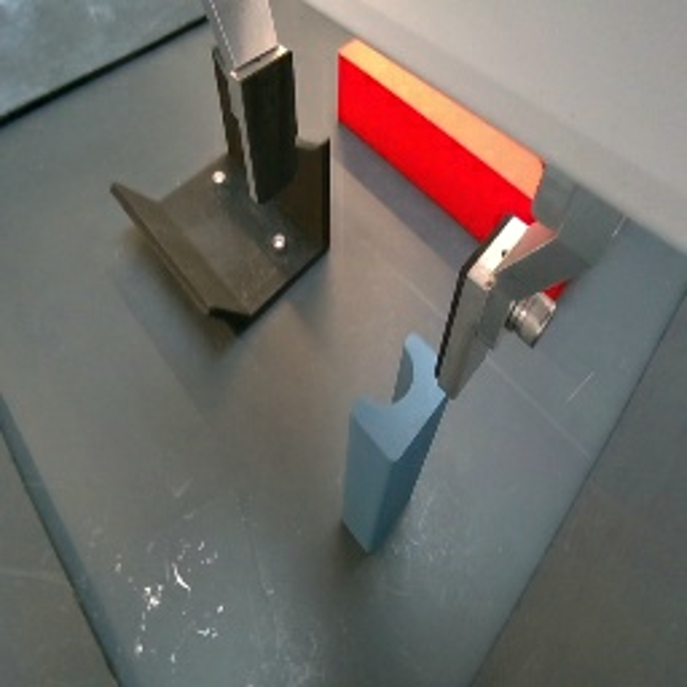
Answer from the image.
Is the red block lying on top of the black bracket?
No, the red block is separate from the black bracket.
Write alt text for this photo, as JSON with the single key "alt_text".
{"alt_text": "Gripper fingers above a grey surface with a notched blue block, a red block and a black angled bracket"}
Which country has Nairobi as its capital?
Kenya
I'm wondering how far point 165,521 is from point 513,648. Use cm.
18.8 centimeters.
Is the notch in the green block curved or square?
Curved, but the block is blue.
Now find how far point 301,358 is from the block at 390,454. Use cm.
14.2 centimeters.
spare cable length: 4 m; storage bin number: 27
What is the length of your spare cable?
4 m
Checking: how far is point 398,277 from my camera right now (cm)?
31.4 centimeters.
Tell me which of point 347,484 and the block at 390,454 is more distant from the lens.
Point 347,484.
